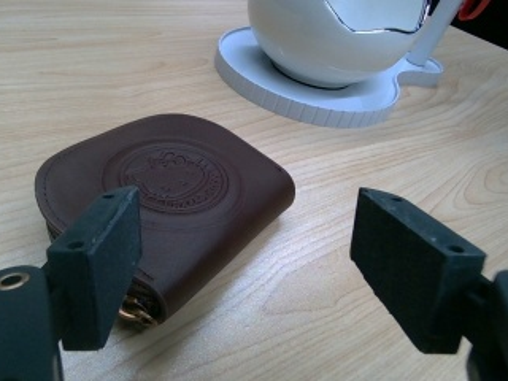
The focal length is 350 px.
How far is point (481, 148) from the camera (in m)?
0.29
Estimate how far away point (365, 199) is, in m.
0.09
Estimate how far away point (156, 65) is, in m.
0.29
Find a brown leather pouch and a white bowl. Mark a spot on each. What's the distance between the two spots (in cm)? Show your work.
Brown leather pouch: pixel (215, 189), depth ≈ 15.4 cm
White bowl: pixel (332, 42), depth ≈ 23.3 cm
Gap in the image plane ≈ 12.8 cm
Depth gap = 23.3 − 15.4 = 7.9 cm
Distance = √(gap in the image plane² + depth gap²) = √(12.8² + 7.9²) = 15.0 cm
